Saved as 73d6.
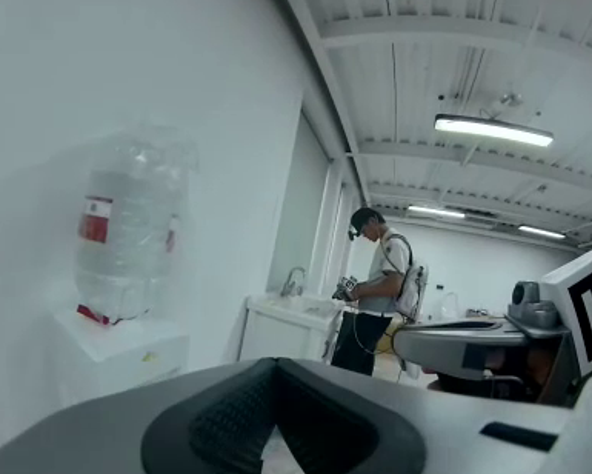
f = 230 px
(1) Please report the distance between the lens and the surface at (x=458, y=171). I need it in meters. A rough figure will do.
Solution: 3.3 meters
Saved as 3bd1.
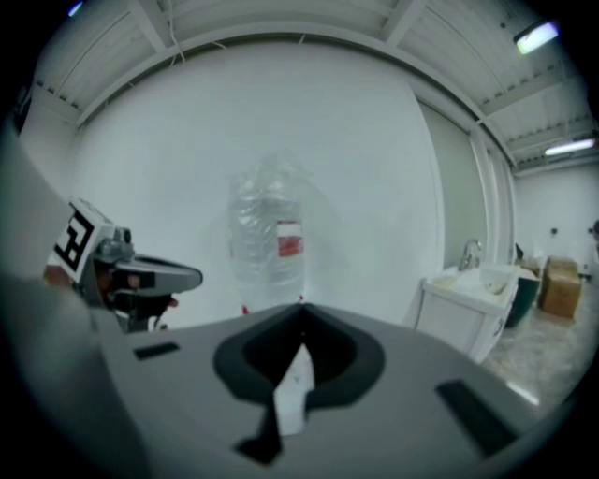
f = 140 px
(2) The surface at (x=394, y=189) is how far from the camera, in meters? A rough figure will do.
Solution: 0.7 meters
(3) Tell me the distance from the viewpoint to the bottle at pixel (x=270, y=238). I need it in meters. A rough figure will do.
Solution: 0.4 meters
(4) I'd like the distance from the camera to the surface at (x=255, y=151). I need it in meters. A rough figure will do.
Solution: 0.6 meters
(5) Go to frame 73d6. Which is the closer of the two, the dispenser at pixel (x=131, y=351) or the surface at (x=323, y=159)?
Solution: the dispenser at pixel (x=131, y=351)
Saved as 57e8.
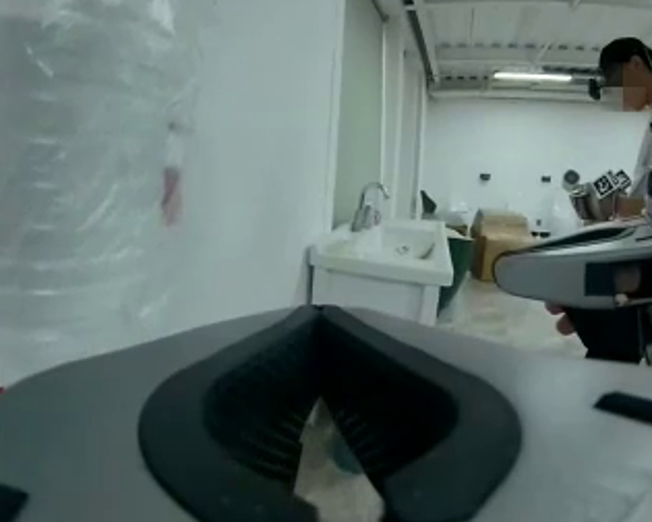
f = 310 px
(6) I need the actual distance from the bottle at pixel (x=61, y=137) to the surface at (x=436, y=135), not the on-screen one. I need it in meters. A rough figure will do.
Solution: 5.6 meters
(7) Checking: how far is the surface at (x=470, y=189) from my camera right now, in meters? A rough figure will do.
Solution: 5.1 meters
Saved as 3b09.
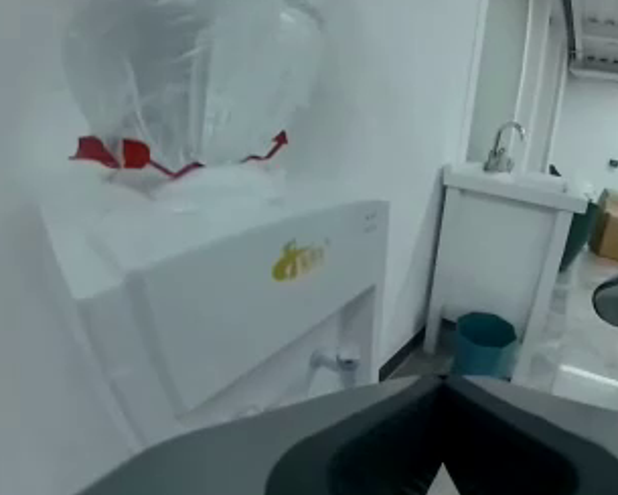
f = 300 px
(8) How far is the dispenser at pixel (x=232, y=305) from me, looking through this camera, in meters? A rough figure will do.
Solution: 0.2 meters
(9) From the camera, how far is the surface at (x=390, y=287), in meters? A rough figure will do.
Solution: 1.0 meters
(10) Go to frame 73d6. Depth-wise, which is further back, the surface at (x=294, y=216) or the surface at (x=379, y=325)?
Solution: the surface at (x=294, y=216)
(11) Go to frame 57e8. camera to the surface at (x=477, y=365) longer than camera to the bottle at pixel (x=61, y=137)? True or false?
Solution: false
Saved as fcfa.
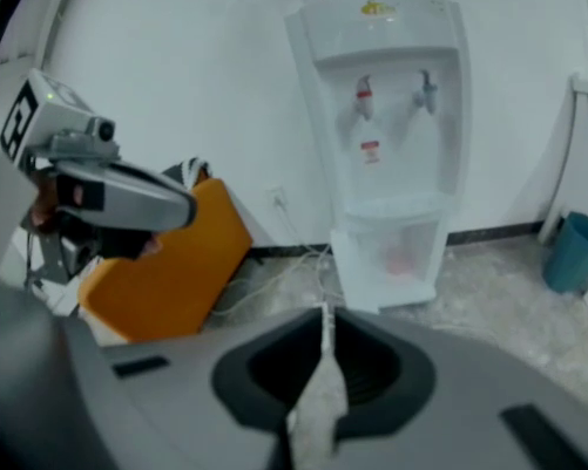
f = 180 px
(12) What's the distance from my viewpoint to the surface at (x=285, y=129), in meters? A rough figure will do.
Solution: 0.6 meters
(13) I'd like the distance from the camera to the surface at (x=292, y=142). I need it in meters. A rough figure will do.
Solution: 0.6 meters
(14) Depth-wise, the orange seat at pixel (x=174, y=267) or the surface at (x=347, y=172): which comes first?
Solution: the surface at (x=347, y=172)
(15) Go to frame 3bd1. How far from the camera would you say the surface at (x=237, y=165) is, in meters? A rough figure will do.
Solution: 0.6 meters
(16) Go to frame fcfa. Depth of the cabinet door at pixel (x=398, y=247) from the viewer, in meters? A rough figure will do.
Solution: 0.6 meters
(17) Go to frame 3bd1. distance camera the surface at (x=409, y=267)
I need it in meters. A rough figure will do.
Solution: 0.7 meters
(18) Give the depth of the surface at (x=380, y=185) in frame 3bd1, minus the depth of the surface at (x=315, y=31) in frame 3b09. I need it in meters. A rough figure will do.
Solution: 0.4 meters
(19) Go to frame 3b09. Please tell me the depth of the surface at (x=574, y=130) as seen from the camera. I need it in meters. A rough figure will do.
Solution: 3.5 meters
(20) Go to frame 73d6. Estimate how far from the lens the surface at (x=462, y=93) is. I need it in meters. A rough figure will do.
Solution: 1.8 meters
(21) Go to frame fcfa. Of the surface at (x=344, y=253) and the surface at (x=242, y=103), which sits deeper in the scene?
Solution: the surface at (x=242, y=103)
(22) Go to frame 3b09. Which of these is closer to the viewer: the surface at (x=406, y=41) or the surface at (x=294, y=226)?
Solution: the surface at (x=294, y=226)
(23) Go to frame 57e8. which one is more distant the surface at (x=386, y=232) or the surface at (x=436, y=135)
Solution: the surface at (x=436, y=135)
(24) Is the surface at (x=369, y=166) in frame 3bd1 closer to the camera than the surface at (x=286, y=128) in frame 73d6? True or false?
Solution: true
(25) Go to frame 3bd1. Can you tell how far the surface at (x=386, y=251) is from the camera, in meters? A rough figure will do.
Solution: 0.7 meters
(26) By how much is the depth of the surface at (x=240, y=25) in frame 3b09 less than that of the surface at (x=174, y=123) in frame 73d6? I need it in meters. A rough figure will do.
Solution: 0.5 meters
